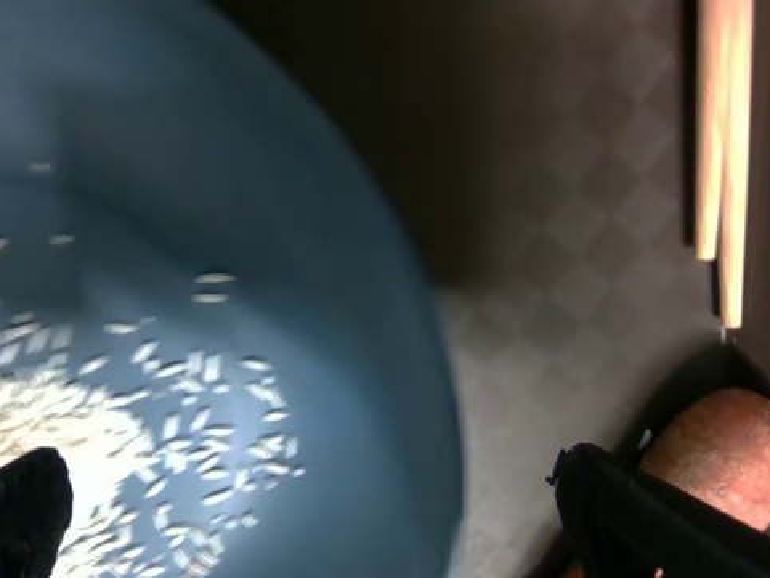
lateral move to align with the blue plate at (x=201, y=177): 25 millimeters left
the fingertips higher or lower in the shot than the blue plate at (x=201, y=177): lower
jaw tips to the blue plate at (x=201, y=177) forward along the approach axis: 51 millimeters
